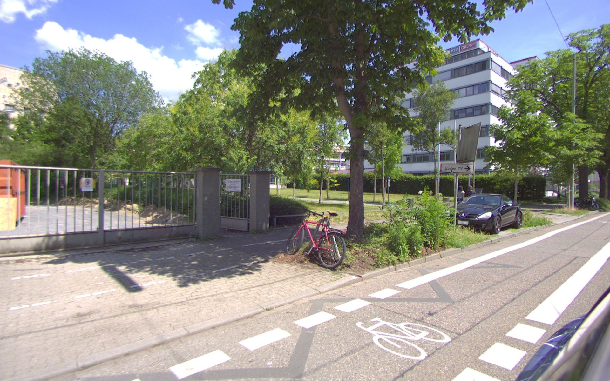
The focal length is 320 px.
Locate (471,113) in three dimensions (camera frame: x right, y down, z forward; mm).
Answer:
(25285, -10390, 46595)

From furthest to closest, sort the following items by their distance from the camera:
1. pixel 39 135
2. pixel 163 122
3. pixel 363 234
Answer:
pixel 39 135
pixel 163 122
pixel 363 234

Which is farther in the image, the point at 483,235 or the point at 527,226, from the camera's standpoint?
the point at 527,226

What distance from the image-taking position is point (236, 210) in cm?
1036

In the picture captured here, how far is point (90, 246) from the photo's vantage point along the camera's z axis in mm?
7329

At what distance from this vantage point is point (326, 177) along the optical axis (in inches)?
652

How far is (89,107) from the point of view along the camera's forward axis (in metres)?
30.6

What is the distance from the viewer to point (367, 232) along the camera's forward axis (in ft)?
24.4

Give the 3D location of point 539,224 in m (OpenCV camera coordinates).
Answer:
(9.85, 1.49, 13.04)

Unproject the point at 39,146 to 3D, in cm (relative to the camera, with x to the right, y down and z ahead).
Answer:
(-3111, -460, 3759)

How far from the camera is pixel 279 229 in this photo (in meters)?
10.3

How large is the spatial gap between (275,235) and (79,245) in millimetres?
4831

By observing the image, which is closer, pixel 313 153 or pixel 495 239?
pixel 495 239

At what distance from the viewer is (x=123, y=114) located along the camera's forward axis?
28.7 meters

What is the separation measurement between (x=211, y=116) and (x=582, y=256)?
11.9 metres

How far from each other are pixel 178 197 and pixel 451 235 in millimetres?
7463

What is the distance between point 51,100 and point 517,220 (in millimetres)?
35320

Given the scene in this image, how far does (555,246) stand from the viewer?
837cm

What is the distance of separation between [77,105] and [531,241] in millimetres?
32360

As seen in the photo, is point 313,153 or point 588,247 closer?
point 588,247

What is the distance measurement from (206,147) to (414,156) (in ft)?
153

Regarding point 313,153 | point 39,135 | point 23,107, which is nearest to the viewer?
point 313,153

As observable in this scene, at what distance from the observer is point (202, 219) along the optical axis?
28.4 feet
